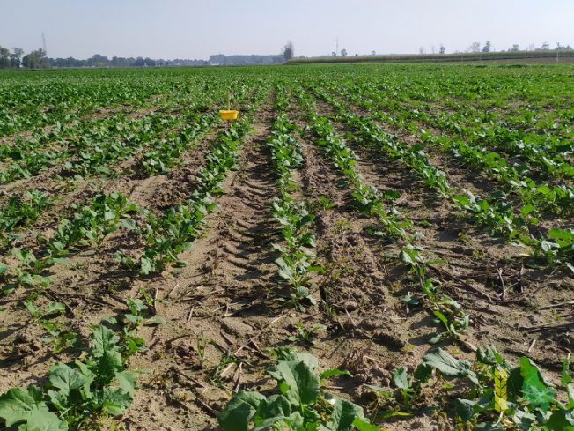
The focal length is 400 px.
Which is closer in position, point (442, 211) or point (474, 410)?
point (474, 410)

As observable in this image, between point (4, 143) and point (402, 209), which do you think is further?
point (4, 143)

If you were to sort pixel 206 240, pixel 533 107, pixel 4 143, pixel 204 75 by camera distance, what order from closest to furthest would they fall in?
pixel 206 240, pixel 4 143, pixel 533 107, pixel 204 75

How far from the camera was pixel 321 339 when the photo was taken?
295 centimetres

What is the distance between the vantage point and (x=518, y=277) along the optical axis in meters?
3.72

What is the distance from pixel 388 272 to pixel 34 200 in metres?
4.40

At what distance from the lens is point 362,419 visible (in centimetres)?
204

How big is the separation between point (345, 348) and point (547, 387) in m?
1.21

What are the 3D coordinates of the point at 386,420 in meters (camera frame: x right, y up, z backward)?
(0.56, -1.17, -2.25)

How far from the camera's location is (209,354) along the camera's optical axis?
9.14 feet

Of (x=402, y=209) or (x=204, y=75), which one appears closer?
(x=402, y=209)

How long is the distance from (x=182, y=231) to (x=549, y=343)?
3420 mm

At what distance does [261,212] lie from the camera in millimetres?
5402

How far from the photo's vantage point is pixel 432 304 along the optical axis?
3326 millimetres

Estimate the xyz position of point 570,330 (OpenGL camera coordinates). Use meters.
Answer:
(2.13, -0.87, -2.97)

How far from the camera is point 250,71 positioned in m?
45.1

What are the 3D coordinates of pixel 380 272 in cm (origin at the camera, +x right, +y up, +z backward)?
(91, -55, -383)

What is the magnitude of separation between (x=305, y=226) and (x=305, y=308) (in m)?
1.56

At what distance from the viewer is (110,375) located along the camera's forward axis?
240cm

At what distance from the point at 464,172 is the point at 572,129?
172 inches

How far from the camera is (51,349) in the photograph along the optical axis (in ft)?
8.89

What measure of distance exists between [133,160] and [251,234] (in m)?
4.19

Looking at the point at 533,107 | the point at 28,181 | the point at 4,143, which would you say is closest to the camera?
the point at 28,181
